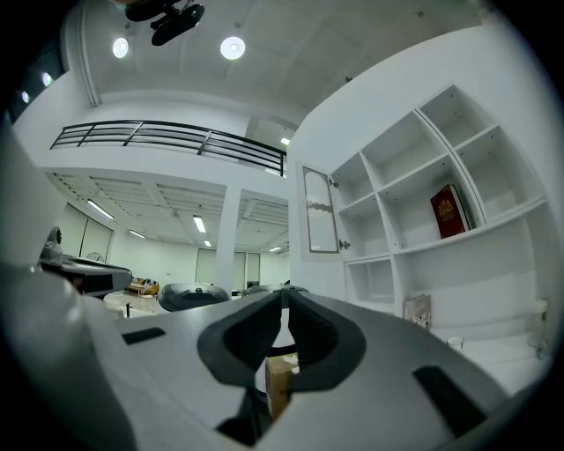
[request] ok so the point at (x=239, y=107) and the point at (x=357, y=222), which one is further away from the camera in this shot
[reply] the point at (x=239, y=107)
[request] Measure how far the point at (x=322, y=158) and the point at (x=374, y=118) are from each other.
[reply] 2.4ft
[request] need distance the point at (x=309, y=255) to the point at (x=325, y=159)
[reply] 4.2ft
